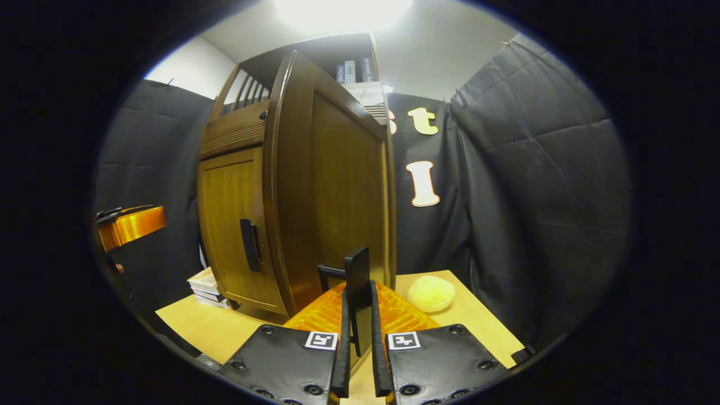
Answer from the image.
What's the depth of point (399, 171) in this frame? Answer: about 114.9 centimetres
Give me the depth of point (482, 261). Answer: about 81.7 centimetres
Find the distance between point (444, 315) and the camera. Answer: about 47.3 centimetres
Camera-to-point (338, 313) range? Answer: about 8.9 centimetres
